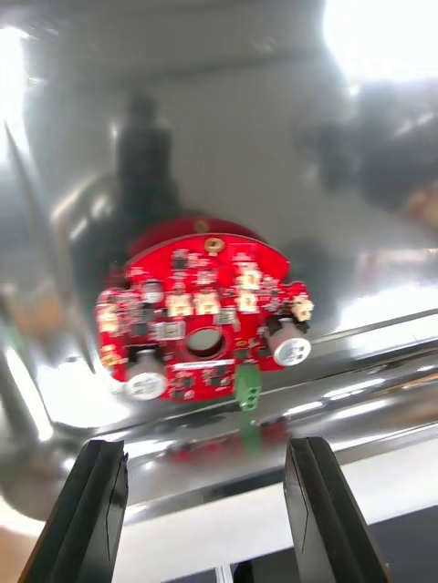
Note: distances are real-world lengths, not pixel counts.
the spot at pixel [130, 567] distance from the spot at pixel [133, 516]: 9.6 cm
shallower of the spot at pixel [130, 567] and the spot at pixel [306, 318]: the spot at pixel [306, 318]
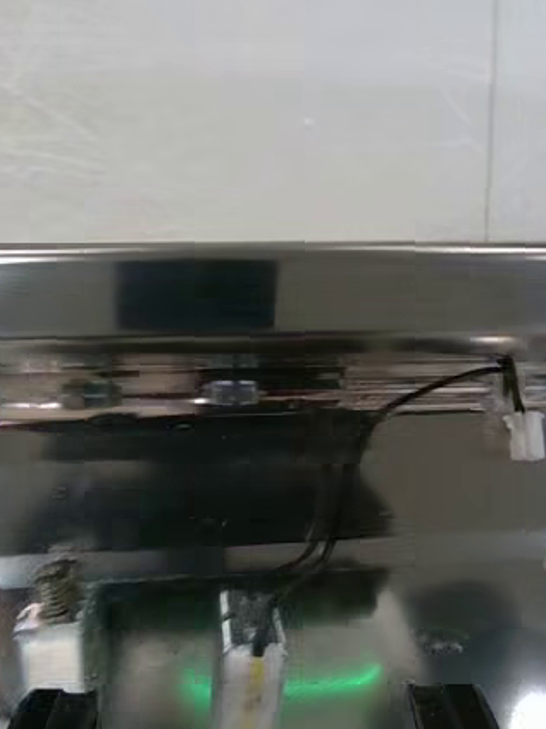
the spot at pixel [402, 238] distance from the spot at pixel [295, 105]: 2.9 cm
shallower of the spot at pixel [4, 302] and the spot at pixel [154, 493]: the spot at pixel [4, 302]
